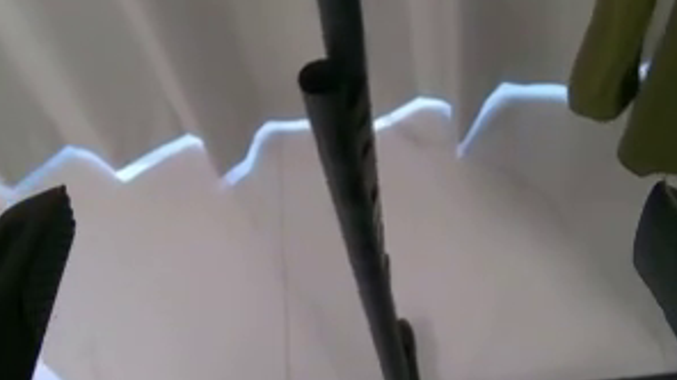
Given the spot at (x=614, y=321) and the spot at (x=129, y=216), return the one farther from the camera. spot at (x=129, y=216)
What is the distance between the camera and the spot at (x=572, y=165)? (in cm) 123.9
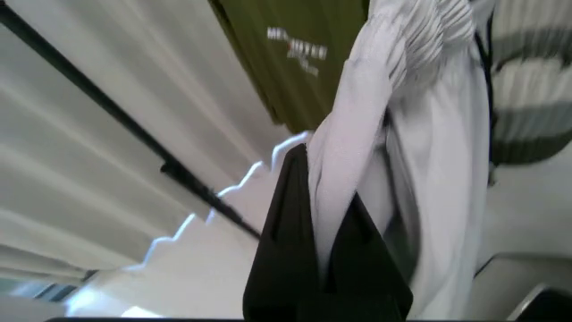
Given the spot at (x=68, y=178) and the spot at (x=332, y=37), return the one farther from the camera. spot at (x=68, y=178)
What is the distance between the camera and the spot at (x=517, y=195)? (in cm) 97.7
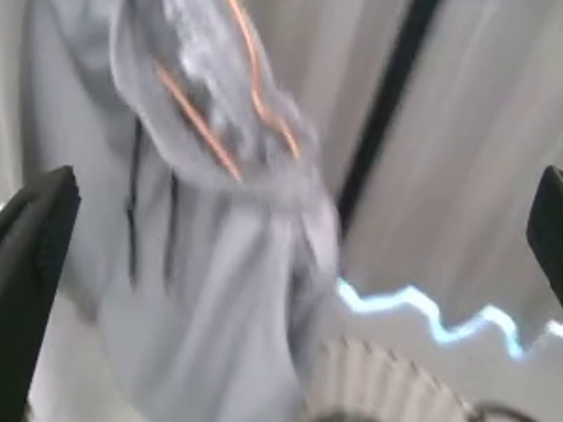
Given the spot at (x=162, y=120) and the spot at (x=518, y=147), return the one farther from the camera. spot at (x=518, y=147)
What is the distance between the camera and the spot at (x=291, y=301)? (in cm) 35.9
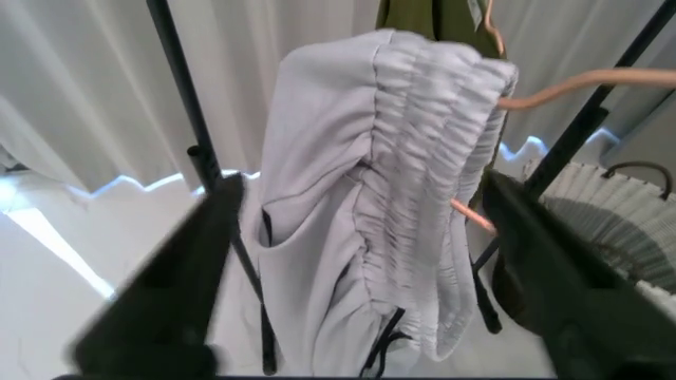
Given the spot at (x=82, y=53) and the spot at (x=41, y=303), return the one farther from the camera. spot at (x=41, y=303)
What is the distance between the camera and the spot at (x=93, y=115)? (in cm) 112.3
